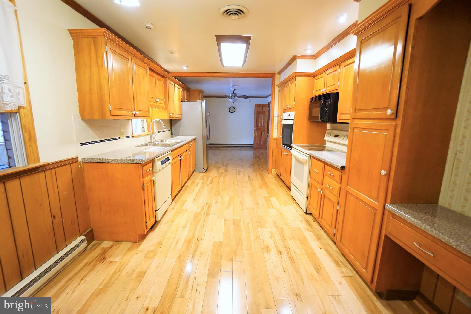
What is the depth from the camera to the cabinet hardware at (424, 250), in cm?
108.7
